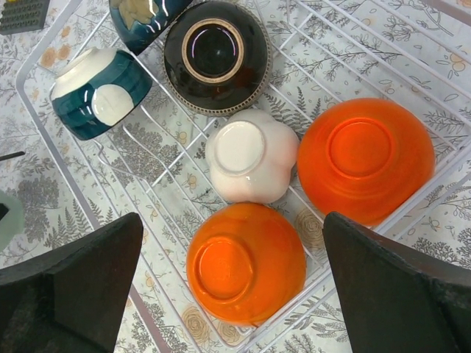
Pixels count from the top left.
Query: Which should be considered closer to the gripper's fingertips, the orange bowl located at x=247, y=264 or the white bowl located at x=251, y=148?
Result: The orange bowl.
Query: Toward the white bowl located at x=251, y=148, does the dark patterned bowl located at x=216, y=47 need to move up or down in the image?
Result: Down.
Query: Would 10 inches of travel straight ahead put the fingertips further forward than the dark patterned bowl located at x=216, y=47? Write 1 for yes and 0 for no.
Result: 1
